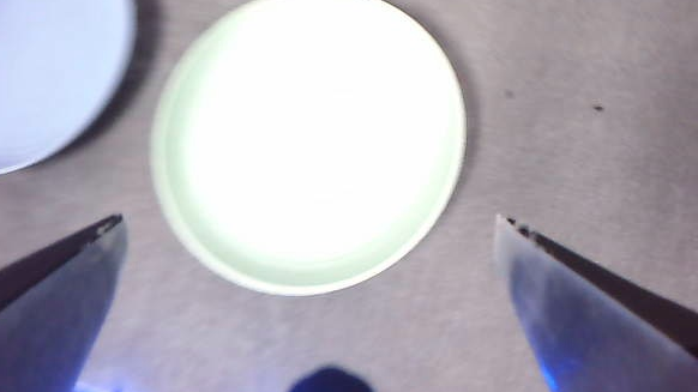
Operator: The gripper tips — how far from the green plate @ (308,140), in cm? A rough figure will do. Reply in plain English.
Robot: Straight-line range from the fingertips to the green plate @ (308,140): 23 cm.
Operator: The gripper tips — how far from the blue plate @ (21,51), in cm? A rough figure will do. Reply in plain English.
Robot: Straight-line range from the fingertips to the blue plate @ (21,51): 39 cm.
